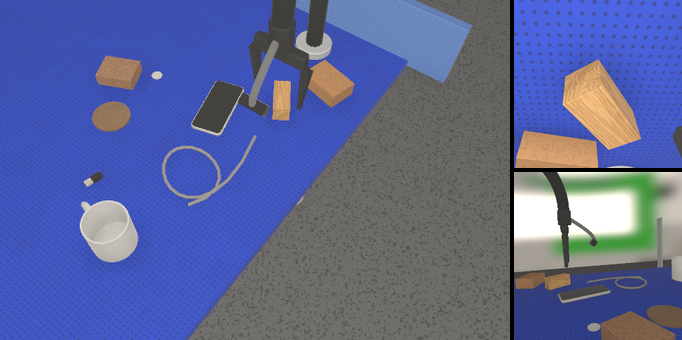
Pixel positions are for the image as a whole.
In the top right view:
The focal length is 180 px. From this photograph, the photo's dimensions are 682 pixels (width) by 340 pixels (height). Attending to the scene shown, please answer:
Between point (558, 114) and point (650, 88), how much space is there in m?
0.109

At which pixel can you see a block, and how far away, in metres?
(600, 105), 0.148 metres

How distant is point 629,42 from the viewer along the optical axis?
0.157 meters

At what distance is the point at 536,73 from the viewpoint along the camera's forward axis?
0.170 m

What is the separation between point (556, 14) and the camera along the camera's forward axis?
0.136 meters

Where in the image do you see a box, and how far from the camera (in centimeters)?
[555, 156], 21.4 centimeters

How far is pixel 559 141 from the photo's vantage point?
0.230 metres

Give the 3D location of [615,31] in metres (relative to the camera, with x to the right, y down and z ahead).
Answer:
(0.014, -0.044, 0.149)

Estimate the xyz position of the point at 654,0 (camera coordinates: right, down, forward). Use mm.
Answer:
(42, -63, 136)

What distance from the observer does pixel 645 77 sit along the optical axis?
0.184 metres

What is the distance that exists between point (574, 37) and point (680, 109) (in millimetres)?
154

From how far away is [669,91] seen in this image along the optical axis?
0.654 ft

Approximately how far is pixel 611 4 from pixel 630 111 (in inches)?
4.53

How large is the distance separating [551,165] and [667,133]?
15.8 cm

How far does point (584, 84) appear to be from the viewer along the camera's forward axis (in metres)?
0.148

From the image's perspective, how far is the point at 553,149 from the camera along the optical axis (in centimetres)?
21.9
